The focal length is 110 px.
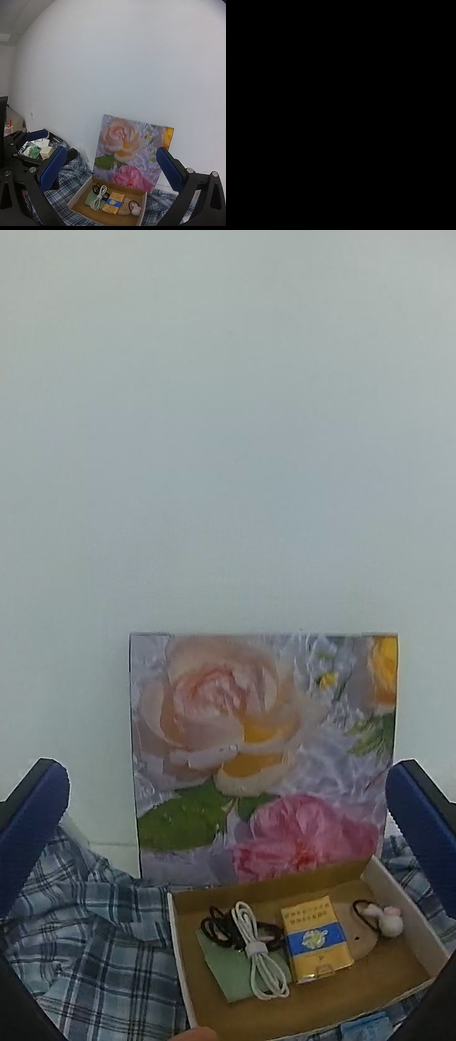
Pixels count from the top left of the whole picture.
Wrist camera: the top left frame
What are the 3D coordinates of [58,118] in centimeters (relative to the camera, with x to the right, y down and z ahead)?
(-35.9, 3.1, 64.3)

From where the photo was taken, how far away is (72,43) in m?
0.526

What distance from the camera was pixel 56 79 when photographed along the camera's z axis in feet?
2.039

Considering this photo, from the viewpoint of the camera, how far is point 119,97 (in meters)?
0.443

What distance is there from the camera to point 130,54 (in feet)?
1.306

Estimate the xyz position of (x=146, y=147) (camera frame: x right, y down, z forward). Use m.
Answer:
(0.128, 0.129, 0.371)

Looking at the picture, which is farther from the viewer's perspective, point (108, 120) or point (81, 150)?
point (81, 150)

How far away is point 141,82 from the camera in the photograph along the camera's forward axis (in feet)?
1.298

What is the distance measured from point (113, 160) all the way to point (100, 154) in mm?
71

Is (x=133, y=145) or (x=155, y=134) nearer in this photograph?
(x=155, y=134)

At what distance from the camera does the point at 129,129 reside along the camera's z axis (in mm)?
413

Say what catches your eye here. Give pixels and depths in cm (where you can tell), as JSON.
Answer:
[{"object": "coiled white cable", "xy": [99, 195]}, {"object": "rose-print board", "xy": [133, 153], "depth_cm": 39.1}, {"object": "blue plaid cloth", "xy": [72, 179], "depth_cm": 38.3}, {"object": "green pouch", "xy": [90, 198], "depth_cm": 30.1}, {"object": "shallow cardboard box", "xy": [143, 206]}]

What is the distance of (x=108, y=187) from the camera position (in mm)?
369

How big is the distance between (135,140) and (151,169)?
0.135 meters

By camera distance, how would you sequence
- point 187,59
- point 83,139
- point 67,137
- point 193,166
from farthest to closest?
point 67,137
point 83,139
point 193,166
point 187,59

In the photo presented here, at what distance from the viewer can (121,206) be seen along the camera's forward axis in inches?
10.57

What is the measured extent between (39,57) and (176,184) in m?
1.121

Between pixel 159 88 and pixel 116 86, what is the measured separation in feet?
0.585
